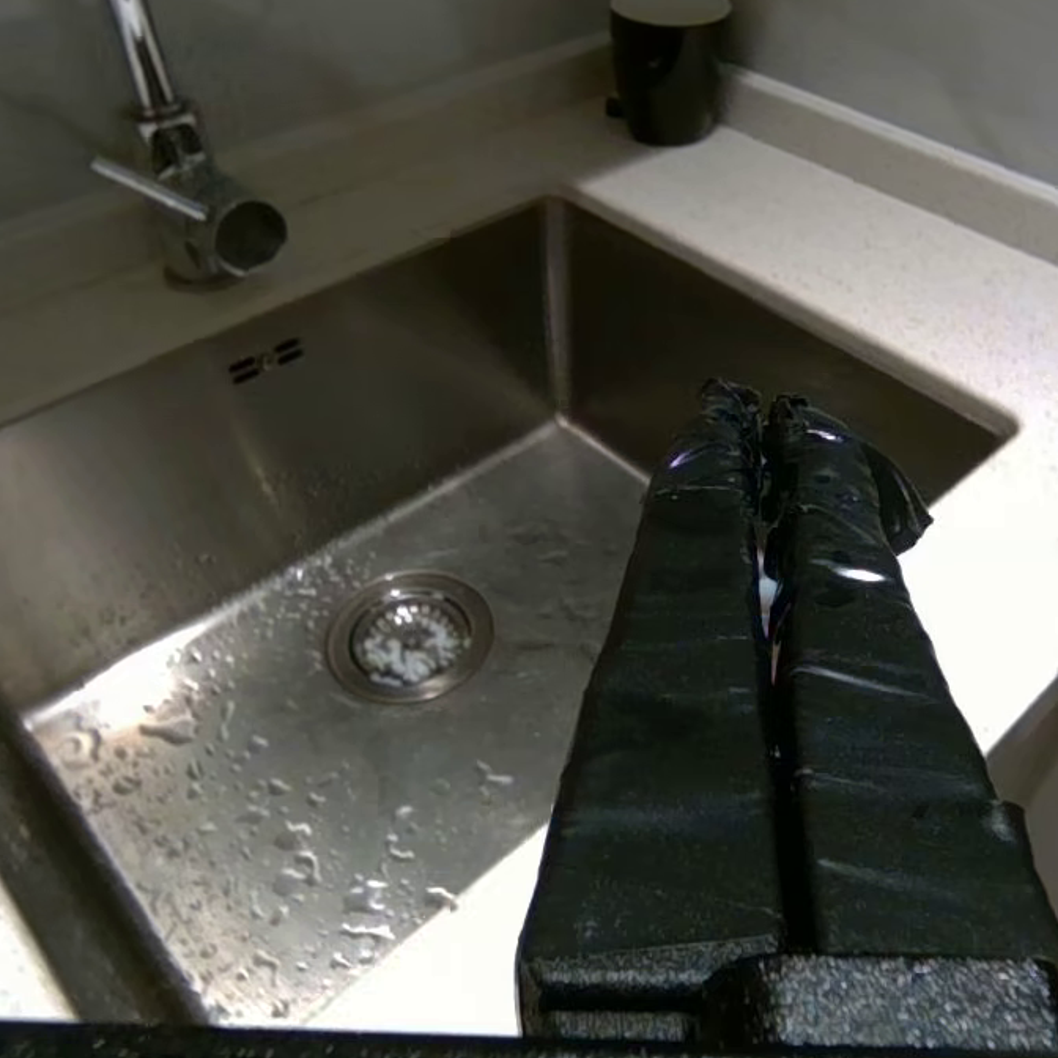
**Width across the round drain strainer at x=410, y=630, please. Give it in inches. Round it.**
4 in

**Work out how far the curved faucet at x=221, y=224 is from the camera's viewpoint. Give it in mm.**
566 mm

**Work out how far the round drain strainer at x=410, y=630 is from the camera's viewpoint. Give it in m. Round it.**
0.72 m

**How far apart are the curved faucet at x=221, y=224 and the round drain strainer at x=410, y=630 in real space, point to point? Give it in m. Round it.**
0.29 m

